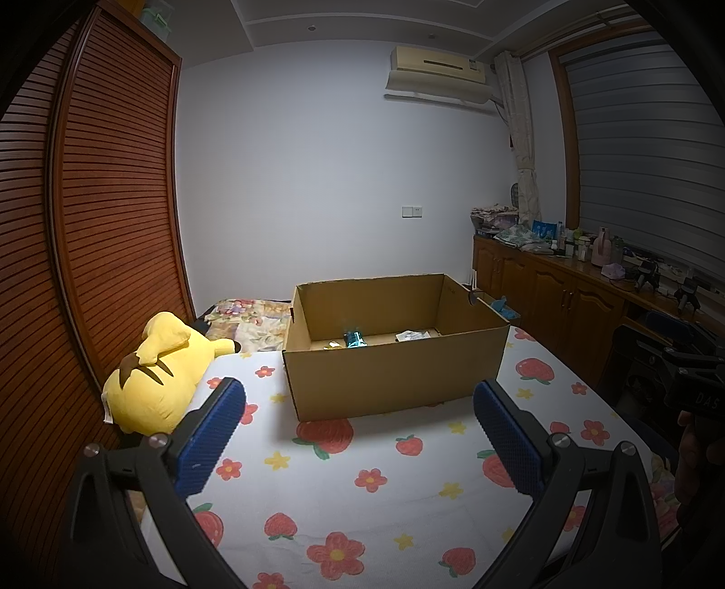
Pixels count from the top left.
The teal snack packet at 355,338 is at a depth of 0.534 meters.
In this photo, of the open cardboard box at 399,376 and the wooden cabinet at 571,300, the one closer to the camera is the open cardboard box.
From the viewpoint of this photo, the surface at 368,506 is 0.235 meters away.
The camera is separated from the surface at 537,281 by 1.517 meters.
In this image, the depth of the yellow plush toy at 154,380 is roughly 0.488 meters.
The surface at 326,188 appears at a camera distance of 1.985 meters.
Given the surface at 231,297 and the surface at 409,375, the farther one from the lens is the surface at 231,297.
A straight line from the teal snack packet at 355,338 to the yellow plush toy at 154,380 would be 0.475 meters long.
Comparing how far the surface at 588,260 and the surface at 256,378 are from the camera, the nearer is the surface at 256,378.
